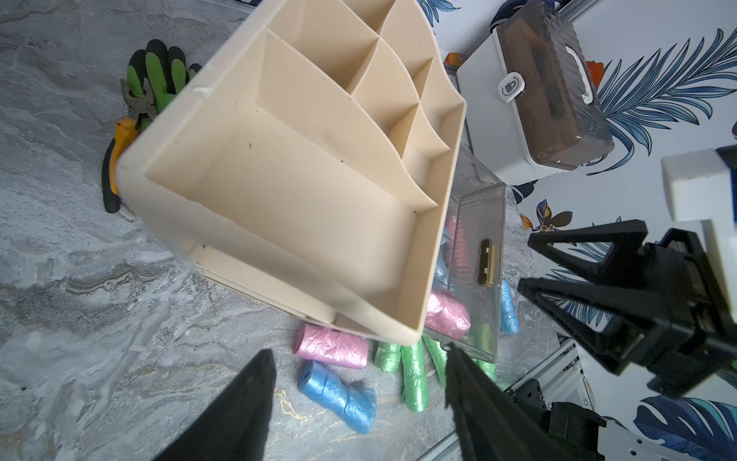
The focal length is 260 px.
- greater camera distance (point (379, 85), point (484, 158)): point (484, 158)
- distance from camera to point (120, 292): 28.0 centimetres
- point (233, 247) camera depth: 9.5 centimetres
